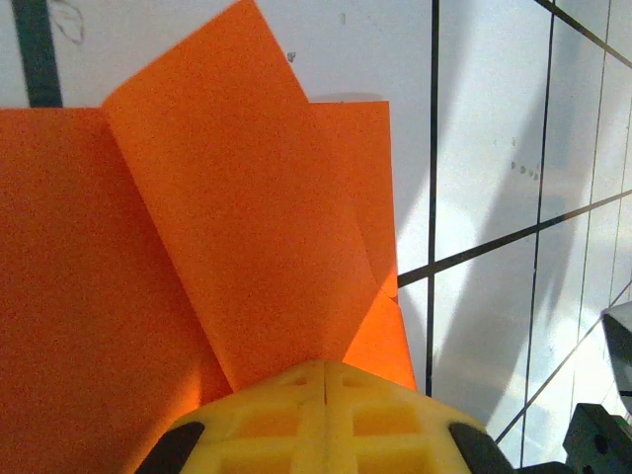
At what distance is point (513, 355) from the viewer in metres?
0.189

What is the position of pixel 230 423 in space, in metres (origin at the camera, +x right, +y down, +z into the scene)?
(-0.014, 0.031, 0.065)

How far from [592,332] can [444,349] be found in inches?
9.66

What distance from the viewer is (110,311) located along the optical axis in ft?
0.201

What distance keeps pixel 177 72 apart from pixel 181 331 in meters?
0.043

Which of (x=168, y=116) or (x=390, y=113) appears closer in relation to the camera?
(x=168, y=116)

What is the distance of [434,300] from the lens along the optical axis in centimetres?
13.1

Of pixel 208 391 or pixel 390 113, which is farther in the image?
pixel 390 113

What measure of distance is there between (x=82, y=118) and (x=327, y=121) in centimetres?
4.8

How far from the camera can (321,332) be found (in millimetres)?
90

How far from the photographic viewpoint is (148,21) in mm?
61

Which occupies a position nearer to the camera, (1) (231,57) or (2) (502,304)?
(1) (231,57)

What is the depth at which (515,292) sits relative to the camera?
7.20 inches

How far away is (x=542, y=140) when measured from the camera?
0.184 meters

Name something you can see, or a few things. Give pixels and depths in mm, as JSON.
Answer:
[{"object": "paper", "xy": [227, 217], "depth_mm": 69}]

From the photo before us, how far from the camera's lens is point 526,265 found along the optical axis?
0.616ft

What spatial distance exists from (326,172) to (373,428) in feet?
0.170

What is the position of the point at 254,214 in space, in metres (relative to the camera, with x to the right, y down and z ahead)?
(-0.011, -0.005, 0.073)
